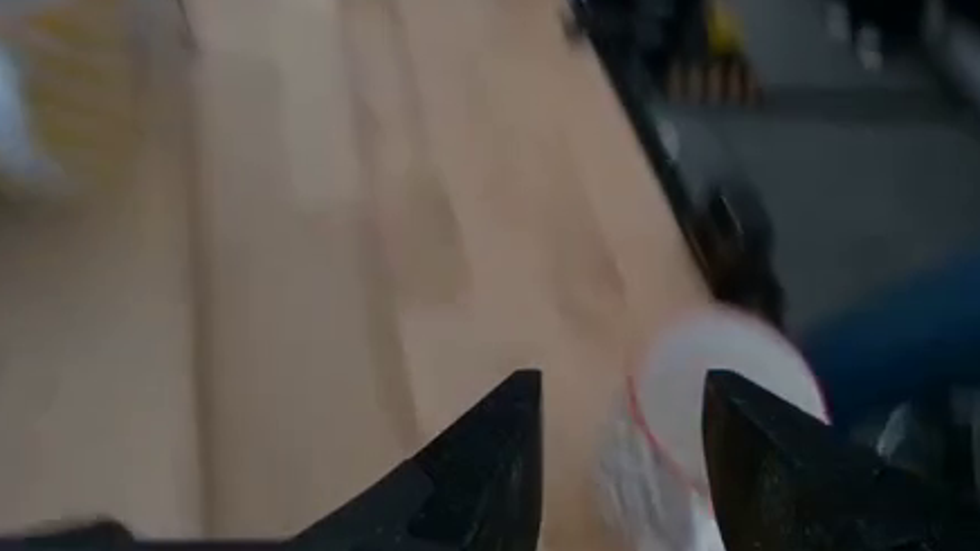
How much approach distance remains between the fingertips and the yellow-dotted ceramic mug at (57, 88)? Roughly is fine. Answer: 0.19 meters in the pointing direction.
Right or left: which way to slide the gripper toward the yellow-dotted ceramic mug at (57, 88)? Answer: Left!
